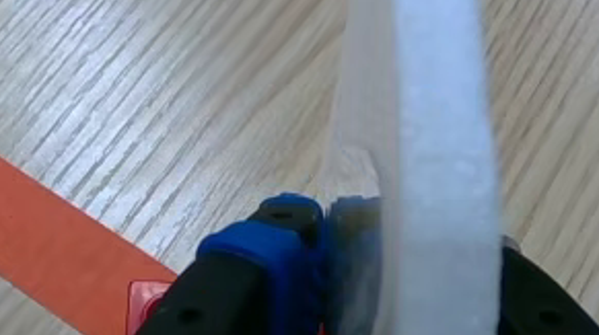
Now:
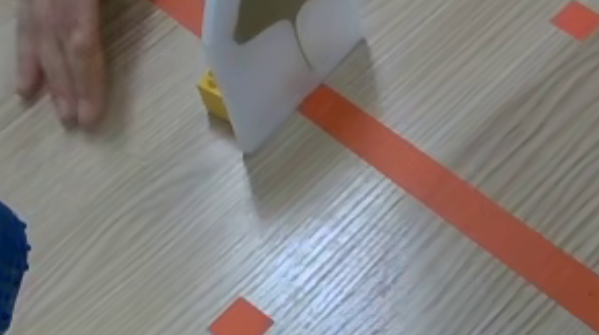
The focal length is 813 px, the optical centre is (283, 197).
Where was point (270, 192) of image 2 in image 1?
out of view
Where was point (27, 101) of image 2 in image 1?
out of view
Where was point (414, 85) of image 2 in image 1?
out of view
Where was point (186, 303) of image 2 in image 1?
out of view
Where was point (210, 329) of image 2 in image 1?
out of view
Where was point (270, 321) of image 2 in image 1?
out of view
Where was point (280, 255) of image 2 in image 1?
out of view
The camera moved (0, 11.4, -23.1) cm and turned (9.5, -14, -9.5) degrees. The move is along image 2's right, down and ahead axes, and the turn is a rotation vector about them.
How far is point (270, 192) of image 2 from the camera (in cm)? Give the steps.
Same point in image 1: out of view, so can't triangulate
Depth ≈ 35.3 cm
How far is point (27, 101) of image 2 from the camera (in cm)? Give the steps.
Same point in image 1: out of view, so can't triangulate
Depth ≈ 40.6 cm
